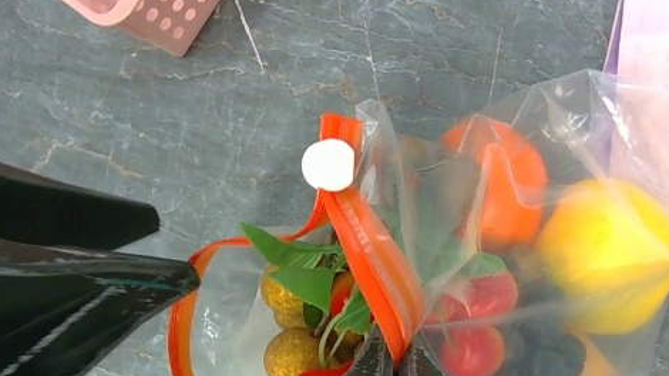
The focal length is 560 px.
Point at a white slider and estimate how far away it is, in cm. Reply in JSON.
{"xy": [326, 165], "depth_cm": 16.5}
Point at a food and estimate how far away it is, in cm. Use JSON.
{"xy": [292, 352], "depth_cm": 22.7}
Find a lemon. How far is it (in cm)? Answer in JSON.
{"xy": [611, 248], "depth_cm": 26.7}
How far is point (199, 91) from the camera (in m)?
0.393
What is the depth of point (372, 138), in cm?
17.2
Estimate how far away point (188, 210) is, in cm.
39.5
